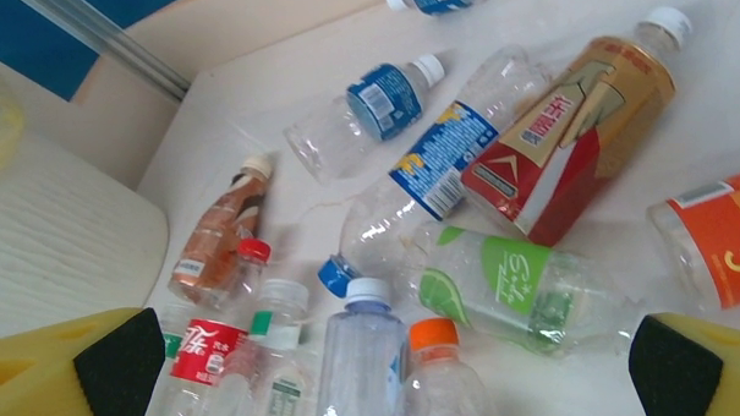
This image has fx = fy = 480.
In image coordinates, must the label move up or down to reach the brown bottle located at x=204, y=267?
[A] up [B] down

[B] down

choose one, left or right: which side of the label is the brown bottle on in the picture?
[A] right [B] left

[B] left

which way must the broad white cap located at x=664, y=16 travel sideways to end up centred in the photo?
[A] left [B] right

[A] left

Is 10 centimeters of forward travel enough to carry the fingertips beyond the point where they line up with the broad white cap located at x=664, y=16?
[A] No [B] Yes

[A] No

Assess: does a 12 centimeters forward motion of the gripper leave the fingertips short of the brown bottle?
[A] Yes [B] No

[A] Yes

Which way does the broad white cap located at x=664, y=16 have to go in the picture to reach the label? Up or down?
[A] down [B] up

[A] down

